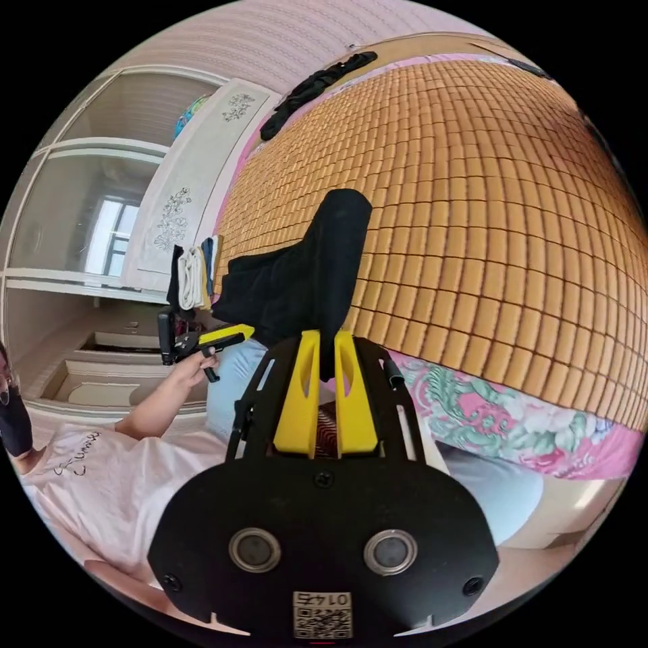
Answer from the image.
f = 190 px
- Could you tell me how far apart point x=185, y=295 and point x=189, y=421 really are?
[1] 55.2 centimetres
[2] 109.8 centimetres
- 2
- Measure how far point x=461, y=271 and point x=371, y=422 are from each other.
[1] 17.7 centimetres
[2] 37.3 centimetres
- 1
- how far away is point x=459, y=271 from point x=453, y=402
[1] 13.2 centimetres
[2] 42.8 centimetres
[3] 76.9 centimetres
[4] 23.8 centimetres
- 1
- I want to know how far point x=371, y=422 is from the camera.
[1] 6.5 centimetres
[2] 3.5 centimetres
- 1
- please estimate depth for point x=453, y=402
[1] 62.5 centimetres
[2] 8.0 centimetres
[3] 31.5 centimetres
[4] 15.9 centimetres
- 4
- How much distance separates the camera from point x=252, y=210?
[1] 78.5 centimetres
[2] 53.1 centimetres
- 2
- Who's closer to the camera, point x=189, y=421 or point x=461, y=271?
[1] point x=189, y=421
[2] point x=461, y=271
- 2
- Point x=459, y=271 or point x=185, y=295: which one is nearer the camera?
[1] point x=459, y=271
[2] point x=185, y=295
- 1
